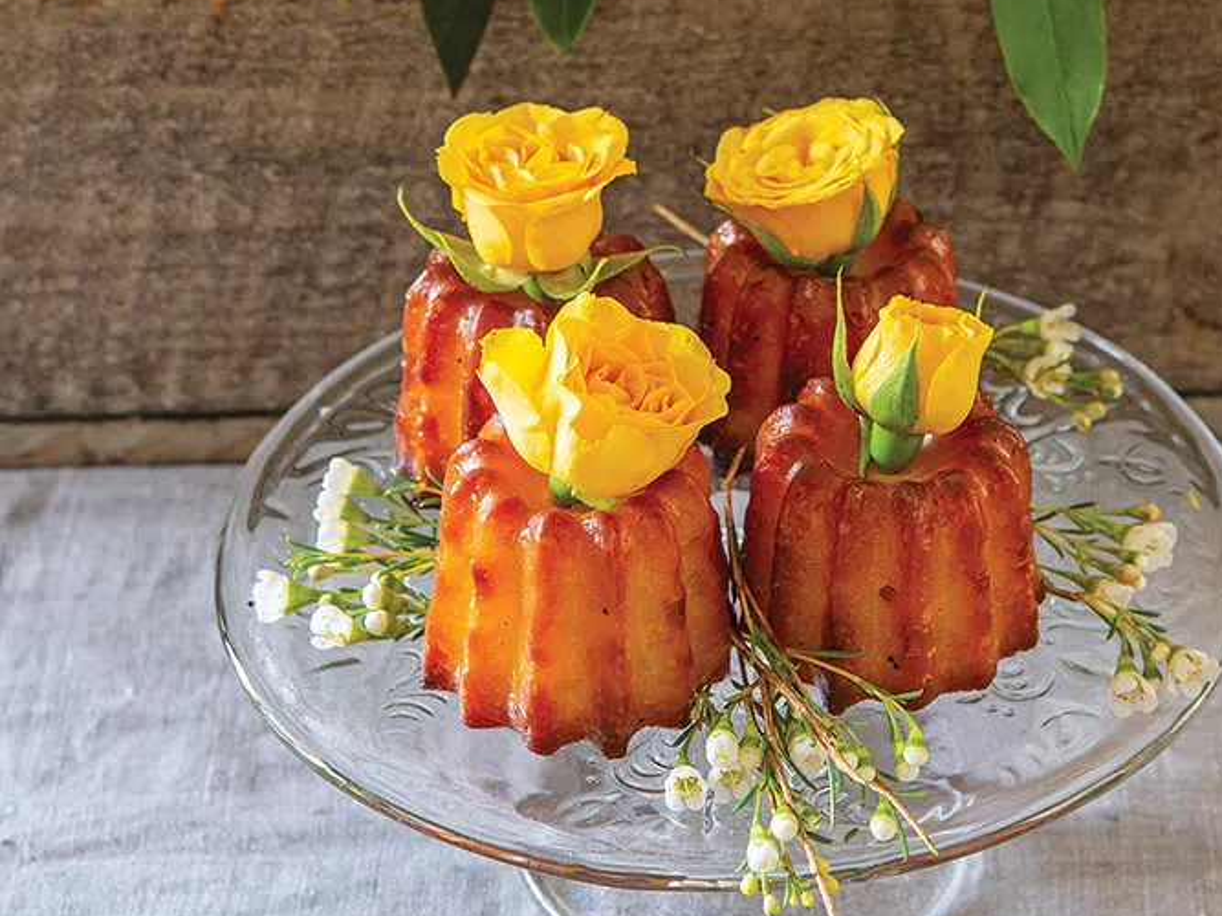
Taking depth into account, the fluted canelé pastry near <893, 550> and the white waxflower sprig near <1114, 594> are 61 mm apart.
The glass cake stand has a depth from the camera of 592 mm.
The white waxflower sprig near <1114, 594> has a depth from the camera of 627 mm.
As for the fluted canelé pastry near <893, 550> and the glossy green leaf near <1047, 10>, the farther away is the glossy green leaf.
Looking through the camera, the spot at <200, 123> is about 736 mm away.
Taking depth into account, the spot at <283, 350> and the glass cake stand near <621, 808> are 213 mm apart.
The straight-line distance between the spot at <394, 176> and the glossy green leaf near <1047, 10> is 155 mm.
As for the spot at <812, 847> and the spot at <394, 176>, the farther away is the spot at <394, 176>.
